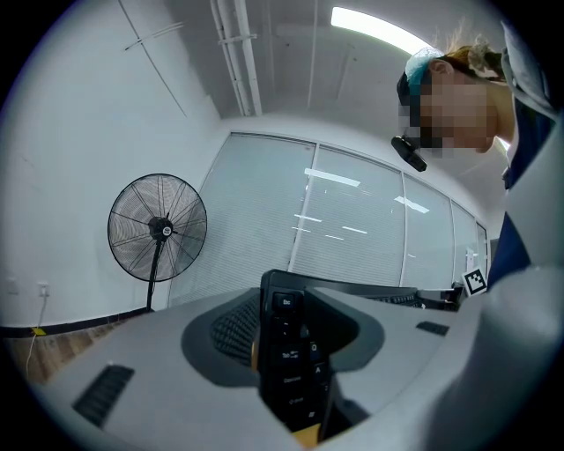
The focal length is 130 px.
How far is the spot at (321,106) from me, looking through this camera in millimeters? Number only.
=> 1287
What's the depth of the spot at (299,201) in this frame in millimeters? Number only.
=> 1058
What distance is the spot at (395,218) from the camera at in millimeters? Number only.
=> 1038
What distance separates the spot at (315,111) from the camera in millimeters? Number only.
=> 1263
